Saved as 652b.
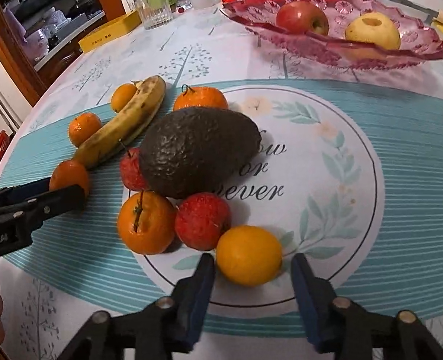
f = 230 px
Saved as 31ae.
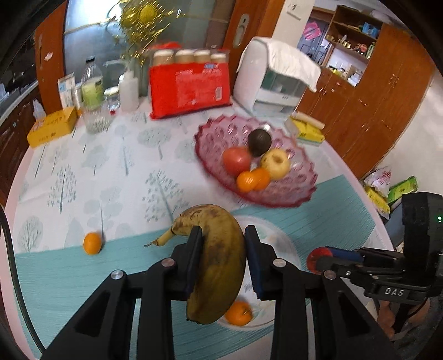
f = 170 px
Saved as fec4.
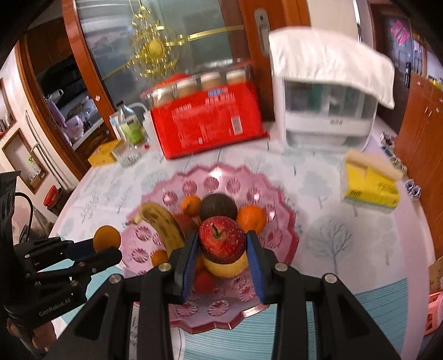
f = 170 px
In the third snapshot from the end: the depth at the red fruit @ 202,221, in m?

0.116 m

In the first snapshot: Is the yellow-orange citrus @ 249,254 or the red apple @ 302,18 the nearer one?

The yellow-orange citrus

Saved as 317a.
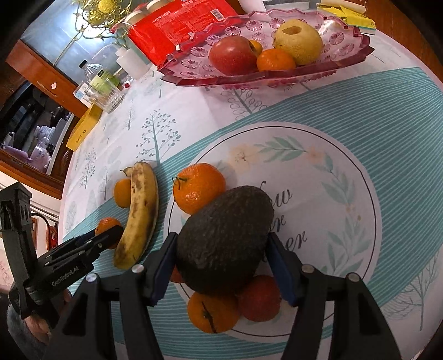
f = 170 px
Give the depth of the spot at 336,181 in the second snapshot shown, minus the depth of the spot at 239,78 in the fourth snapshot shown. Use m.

0.365 m

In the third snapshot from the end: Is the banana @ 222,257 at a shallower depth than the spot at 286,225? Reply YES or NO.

YES

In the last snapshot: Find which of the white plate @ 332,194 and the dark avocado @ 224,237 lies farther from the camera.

The white plate

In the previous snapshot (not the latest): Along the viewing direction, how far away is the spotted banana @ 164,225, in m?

0.208 m

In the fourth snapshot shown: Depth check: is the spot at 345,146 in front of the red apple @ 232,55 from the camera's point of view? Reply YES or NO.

YES

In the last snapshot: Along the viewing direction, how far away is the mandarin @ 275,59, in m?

0.141 m

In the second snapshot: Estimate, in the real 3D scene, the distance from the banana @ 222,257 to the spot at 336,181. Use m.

0.535 m

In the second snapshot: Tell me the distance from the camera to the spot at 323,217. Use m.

0.363 m

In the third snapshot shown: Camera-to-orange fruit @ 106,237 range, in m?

0.139 m

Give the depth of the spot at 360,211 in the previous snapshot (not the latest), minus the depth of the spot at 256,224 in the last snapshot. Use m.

0.150 m

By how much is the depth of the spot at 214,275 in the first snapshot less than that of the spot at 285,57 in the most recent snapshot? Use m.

0.025 m

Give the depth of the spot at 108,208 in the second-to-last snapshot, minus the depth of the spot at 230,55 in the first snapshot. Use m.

0.136 m

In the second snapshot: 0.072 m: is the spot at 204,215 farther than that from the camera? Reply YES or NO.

YES

